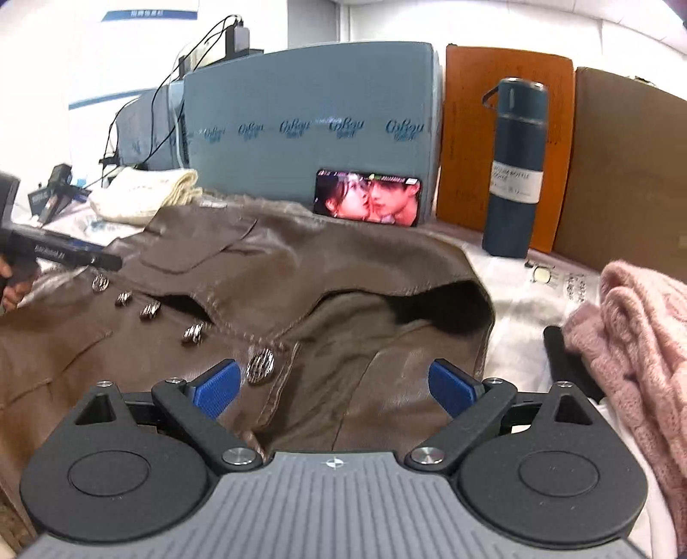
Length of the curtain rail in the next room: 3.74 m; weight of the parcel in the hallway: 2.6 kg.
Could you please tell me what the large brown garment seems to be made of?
It seems to be made of leather or a leather-like material.
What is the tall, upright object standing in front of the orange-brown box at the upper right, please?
A dark blue flask
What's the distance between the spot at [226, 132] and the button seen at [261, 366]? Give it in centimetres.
It's about 49.0 cm.
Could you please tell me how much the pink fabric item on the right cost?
I'm sorry, but I can't tell its price from the photo.
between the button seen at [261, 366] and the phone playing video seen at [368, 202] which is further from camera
The phone playing video is further away.
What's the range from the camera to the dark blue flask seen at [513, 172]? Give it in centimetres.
Estimated at 31.6 cm.
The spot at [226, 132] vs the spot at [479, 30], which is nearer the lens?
The spot at [226, 132], it seems.
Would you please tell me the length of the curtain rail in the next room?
The curtain rail in the next room is 3.74 m long.
